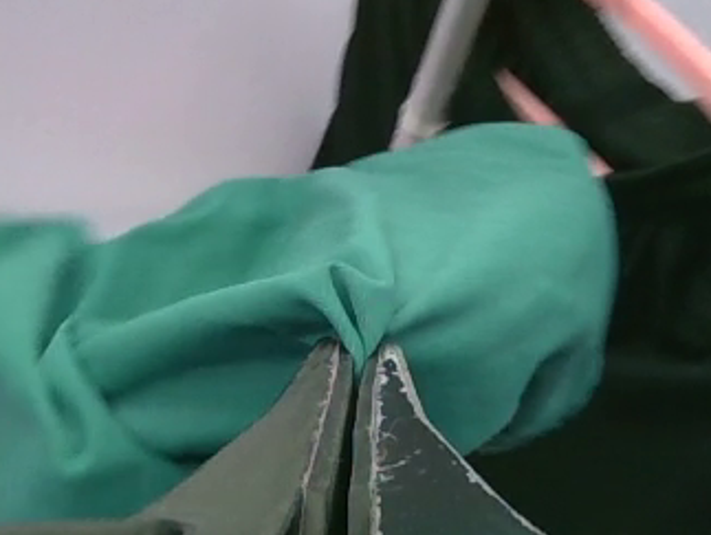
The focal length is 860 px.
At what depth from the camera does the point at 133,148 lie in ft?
2.567

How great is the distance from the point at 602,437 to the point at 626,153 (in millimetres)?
173

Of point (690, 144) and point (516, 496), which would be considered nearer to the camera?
point (690, 144)

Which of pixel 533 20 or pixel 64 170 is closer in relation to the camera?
pixel 533 20

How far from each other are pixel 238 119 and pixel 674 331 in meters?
0.466

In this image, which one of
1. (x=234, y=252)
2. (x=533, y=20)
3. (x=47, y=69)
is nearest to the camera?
(x=234, y=252)

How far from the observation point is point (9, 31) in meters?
0.687

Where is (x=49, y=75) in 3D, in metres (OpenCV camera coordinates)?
(-0.254, -0.160, 0.720)

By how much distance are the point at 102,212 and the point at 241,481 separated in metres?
0.787

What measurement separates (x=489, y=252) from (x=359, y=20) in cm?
46.5

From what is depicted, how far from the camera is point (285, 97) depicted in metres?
0.756

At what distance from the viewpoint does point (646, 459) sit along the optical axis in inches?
19.05

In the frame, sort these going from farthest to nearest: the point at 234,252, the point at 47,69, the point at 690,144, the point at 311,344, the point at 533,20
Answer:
the point at 47,69
the point at 533,20
the point at 690,144
the point at 234,252
the point at 311,344

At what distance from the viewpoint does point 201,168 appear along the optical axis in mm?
807

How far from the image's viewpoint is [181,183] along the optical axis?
0.819 metres

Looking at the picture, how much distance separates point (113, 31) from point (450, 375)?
2.026 feet

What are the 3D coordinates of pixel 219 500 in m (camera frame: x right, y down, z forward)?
(-0.013, 0.022, 0.082)

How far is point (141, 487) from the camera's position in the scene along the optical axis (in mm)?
151

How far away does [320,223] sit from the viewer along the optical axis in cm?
17.9

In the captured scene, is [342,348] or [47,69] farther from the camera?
[47,69]

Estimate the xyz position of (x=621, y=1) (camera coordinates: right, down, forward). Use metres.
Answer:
(0.133, -0.133, 0.413)

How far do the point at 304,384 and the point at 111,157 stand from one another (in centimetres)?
71.4

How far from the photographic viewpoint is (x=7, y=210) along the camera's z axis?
2.701 ft
